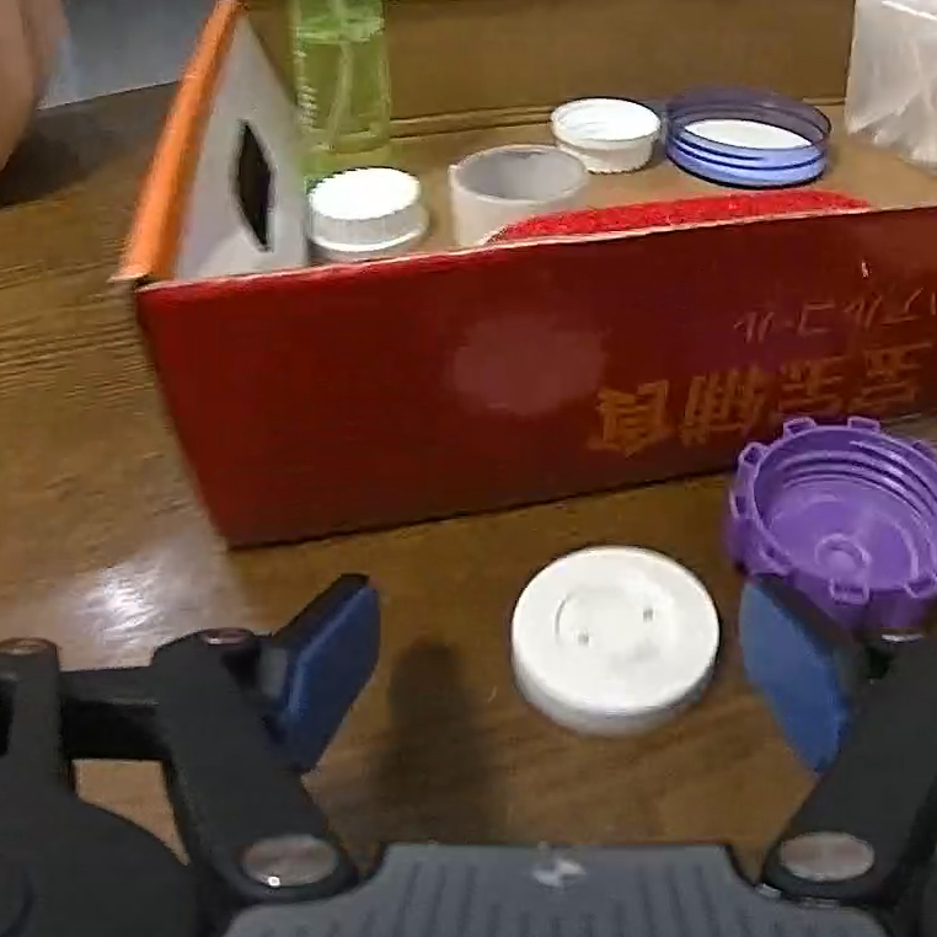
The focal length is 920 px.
**Question:** In a horizontally flipped print of this photo, which half, right or left, should you tell a friend to check for the purple lid seen at (857,513)?
**Answer:** left

**Question:** Exchanging the white lid seen at (611,630) with the purple lid seen at (857,513), does the white lid seen at (611,630) travel toward the image's left or right side?
**Answer:** right

**Question:** If the camera pans right, does the white lid seen at (611,630) leave the frame earlier or later than whatever is at the centre right now?
**Answer:** later

